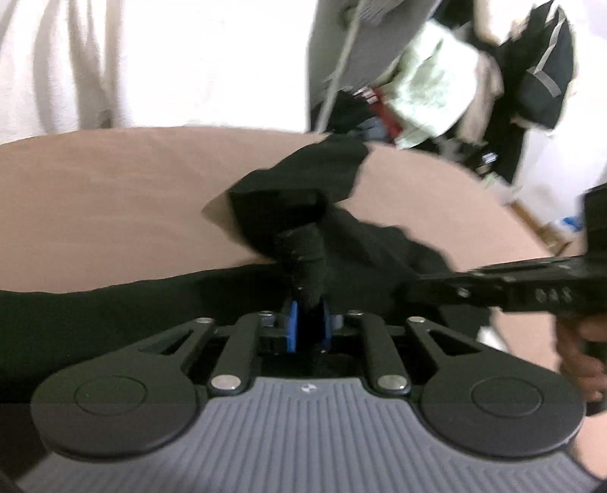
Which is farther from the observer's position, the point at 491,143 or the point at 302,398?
the point at 491,143

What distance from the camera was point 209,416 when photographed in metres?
0.05

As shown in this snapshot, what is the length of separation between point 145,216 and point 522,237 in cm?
71.8

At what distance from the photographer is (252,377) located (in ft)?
0.22

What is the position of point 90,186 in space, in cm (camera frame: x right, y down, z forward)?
(-25.3, -6.9, 25.6)

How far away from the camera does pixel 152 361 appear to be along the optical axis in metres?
0.06

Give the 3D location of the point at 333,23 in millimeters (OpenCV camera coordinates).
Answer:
(77, -626, 617)

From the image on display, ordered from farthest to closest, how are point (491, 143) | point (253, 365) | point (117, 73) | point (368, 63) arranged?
point (491, 143) > point (368, 63) > point (117, 73) > point (253, 365)

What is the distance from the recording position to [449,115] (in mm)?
904

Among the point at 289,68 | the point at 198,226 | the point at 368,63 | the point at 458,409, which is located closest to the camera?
the point at 458,409

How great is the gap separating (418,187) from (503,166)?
1.34 m

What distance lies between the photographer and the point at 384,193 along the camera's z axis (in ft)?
1.45

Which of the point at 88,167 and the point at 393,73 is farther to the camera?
the point at 393,73

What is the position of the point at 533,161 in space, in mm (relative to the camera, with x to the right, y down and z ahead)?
(2283, -841, 2077)

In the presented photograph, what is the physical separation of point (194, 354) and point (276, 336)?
0.03 meters

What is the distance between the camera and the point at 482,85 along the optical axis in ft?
2.79

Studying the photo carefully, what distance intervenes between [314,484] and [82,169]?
0.40 metres

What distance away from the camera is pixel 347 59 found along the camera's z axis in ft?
2.19

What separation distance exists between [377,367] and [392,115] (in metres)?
1.05

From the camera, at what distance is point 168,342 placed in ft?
0.25

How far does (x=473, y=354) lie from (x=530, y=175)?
3280mm

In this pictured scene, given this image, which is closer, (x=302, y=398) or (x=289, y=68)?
(x=302, y=398)

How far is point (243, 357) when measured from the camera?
0.238 feet
